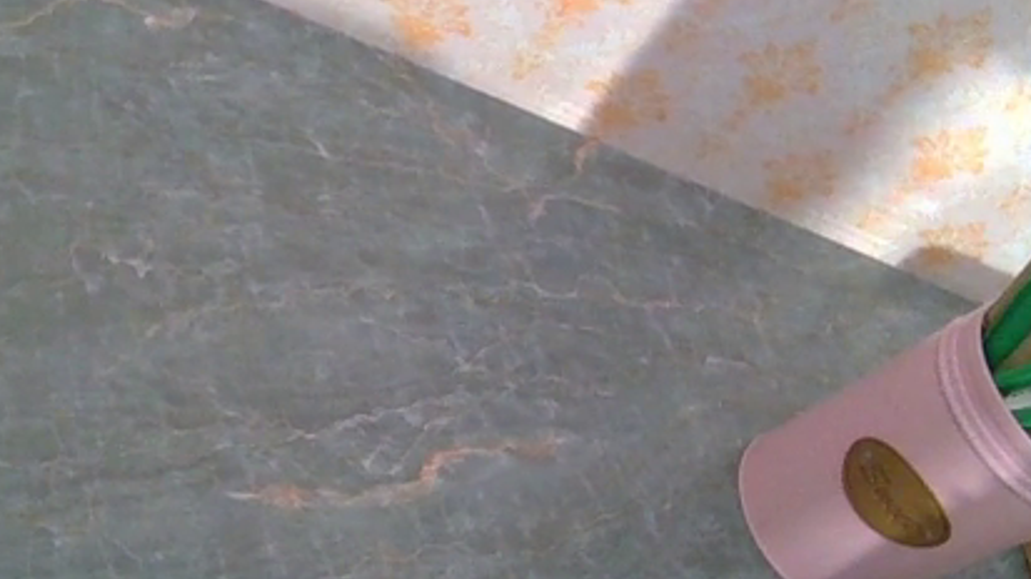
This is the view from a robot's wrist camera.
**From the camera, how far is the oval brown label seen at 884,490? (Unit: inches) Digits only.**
18.2

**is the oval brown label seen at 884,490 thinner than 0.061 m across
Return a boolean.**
true

